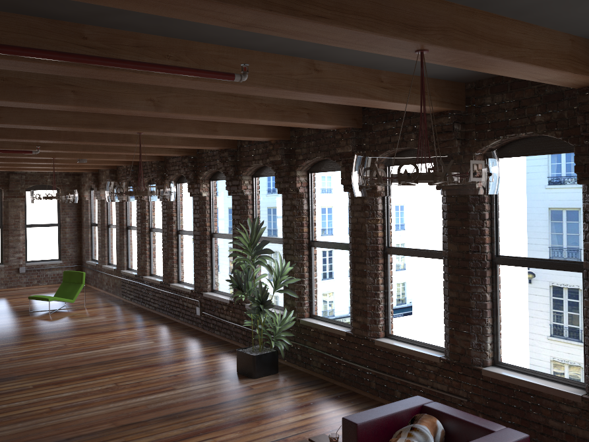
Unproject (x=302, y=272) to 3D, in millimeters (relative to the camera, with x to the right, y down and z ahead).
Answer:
(107, 695, 8008)

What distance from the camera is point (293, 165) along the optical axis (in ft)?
26.0

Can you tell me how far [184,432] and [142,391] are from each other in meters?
1.48

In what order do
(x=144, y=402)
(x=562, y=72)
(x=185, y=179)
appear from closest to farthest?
(x=562, y=72) < (x=144, y=402) < (x=185, y=179)

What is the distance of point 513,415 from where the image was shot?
209 inches

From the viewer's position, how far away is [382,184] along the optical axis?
2.99 m

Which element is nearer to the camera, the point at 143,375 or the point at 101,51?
the point at 101,51

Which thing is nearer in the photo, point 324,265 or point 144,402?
point 144,402

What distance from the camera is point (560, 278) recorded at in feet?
16.7

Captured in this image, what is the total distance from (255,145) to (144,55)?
4989 mm

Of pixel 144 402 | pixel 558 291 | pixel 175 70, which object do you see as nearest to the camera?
pixel 175 70

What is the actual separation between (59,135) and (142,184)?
1.90m

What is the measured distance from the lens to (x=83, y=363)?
8.48 m

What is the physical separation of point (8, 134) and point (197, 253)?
409 centimetres

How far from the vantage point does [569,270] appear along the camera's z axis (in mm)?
4994

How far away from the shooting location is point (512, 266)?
17.9ft

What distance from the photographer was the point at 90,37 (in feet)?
11.6

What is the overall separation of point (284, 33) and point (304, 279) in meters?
5.42

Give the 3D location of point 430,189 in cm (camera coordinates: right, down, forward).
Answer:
(67, -16, 289)

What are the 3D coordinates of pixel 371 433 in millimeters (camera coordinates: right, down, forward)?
(589, 1637, 4575)

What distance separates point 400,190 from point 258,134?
4.92m

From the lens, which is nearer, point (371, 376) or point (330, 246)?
point (371, 376)

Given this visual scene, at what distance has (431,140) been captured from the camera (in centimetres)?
568
